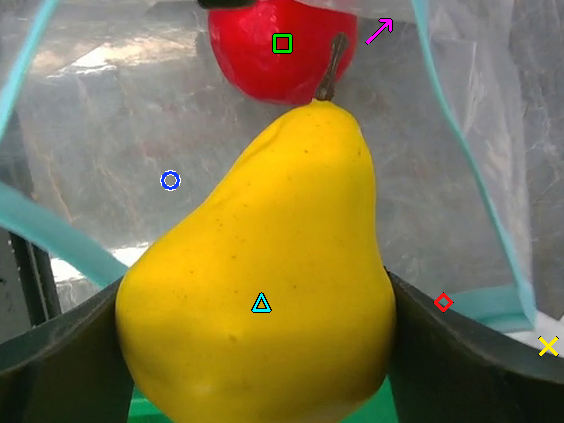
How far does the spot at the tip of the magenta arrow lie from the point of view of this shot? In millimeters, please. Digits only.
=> 270
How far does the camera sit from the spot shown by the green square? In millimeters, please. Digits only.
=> 204
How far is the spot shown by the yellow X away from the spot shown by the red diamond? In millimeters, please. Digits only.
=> 73
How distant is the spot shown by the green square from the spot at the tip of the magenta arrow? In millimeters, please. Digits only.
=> 100
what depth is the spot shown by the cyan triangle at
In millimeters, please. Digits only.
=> 101
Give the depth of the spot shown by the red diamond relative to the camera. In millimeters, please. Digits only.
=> 302
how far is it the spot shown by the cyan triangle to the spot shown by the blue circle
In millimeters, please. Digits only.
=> 195
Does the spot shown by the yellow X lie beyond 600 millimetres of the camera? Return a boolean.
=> False
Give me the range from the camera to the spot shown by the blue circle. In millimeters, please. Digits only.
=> 279
